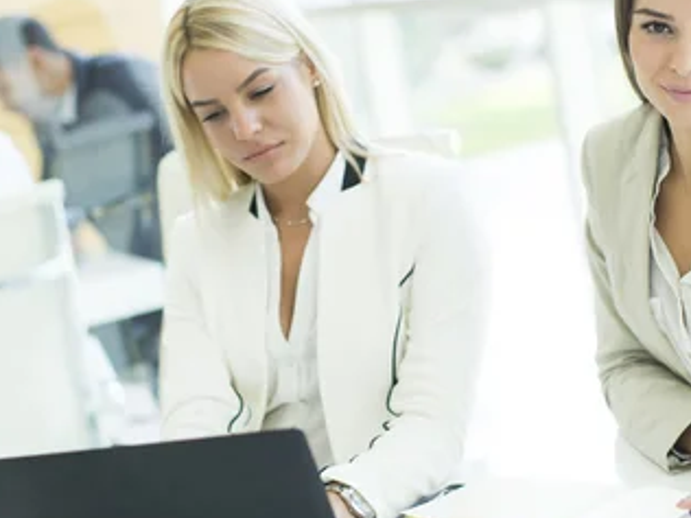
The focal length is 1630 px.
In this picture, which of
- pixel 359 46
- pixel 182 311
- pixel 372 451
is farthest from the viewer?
pixel 359 46

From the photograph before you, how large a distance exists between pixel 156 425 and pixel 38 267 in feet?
2.35

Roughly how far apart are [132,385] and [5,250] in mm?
692

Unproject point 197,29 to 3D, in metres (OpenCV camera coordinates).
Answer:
(-0.19, -0.30, 2.14)

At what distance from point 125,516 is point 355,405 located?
782 mm

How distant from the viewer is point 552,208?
429 cm

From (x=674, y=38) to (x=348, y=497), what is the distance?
0.63 meters

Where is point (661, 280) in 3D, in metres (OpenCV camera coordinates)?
(0.38, 0.03, 1.96)

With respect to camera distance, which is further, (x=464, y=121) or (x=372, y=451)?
(x=464, y=121)

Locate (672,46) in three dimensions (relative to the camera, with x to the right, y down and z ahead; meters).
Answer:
(0.36, -0.24, 1.81)

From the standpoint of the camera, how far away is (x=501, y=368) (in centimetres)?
432

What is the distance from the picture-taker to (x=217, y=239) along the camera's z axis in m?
2.28

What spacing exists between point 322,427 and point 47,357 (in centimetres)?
153

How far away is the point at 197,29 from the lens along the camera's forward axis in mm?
2143

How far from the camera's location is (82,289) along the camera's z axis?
3988 millimetres

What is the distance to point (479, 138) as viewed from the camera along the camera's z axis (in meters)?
4.60

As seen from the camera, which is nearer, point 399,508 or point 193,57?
point 399,508

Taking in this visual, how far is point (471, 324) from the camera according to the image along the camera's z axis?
215 centimetres

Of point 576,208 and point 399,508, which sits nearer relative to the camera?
point 399,508

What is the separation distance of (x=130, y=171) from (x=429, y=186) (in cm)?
203

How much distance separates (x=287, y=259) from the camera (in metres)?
2.27

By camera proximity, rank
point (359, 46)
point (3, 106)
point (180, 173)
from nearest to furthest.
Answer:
point (180, 173) → point (3, 106) → point (359, 46)

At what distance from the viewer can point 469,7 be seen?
416cm
